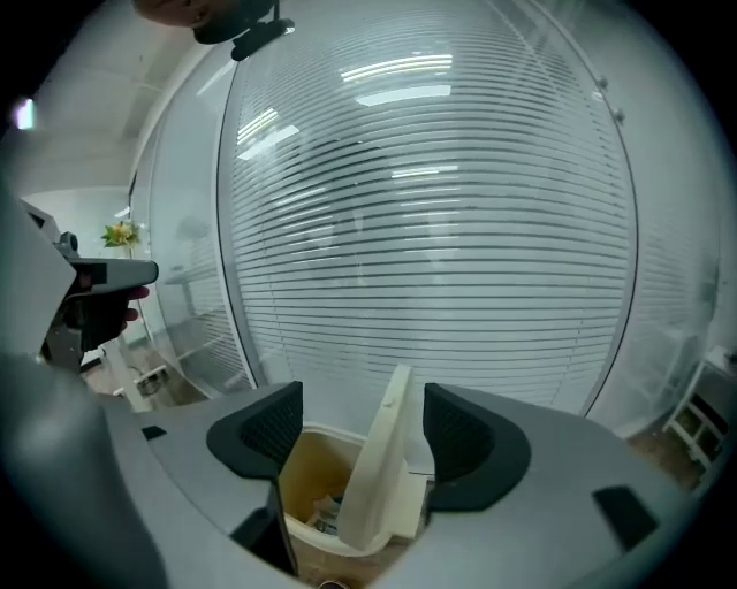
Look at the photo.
The spot at (x=477, y=376) is more remote from the camera than the spot at (x=451, y=169) by three inches.
The picture puts the spot at (x=508, y=328) at a depth of ten inches.
The distance between the lens and the spot at (x=457, y=230) is ten inches.
From the viewpoint of this photo, the spot at (x=303, y=206) is twelve inches away.
From the spot at (x=303, y=206) to the spot at (x=477, y=376) it is twenty inches.
Measured from the camera, the spot at (x=386, y=222) is eleven inches away.
